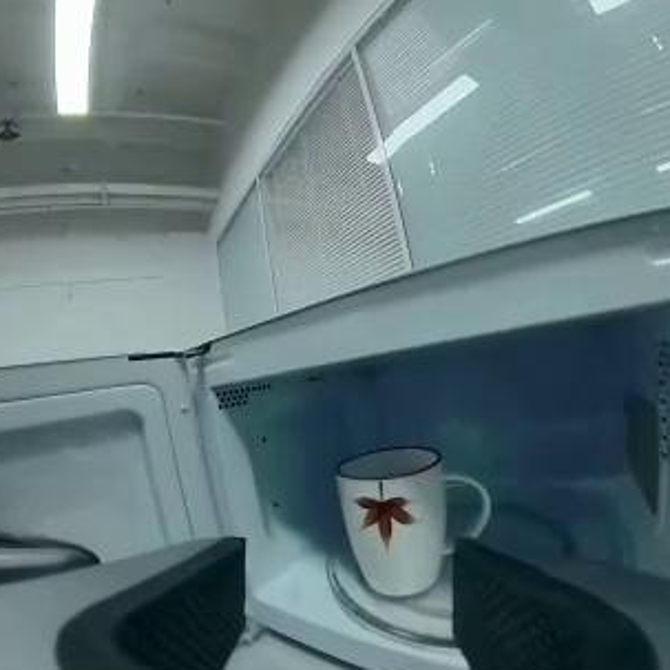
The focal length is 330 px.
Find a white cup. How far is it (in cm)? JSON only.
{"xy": [392, 489], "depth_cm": 19.7}
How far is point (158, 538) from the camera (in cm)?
20.9
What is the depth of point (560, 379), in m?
0.322
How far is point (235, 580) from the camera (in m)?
0.085
